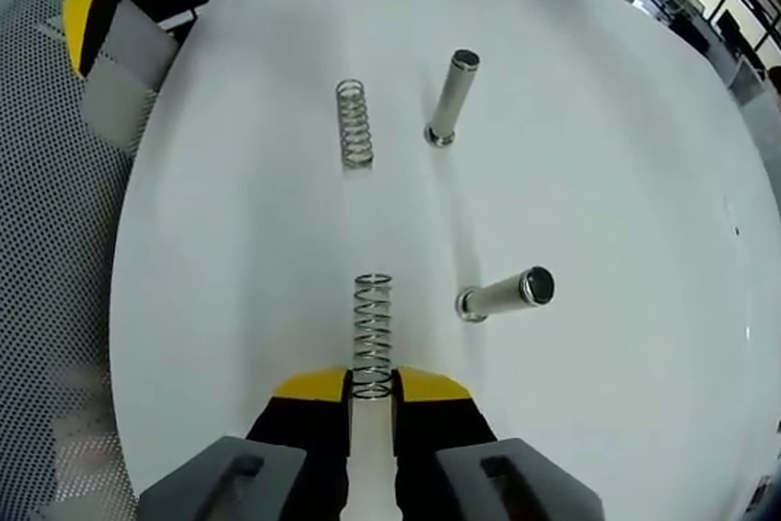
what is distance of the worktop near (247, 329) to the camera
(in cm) 13 cm
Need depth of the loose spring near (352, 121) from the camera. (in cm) 16 cm
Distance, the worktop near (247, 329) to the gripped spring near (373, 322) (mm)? 56 mm
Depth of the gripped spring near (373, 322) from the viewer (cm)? 13 cm
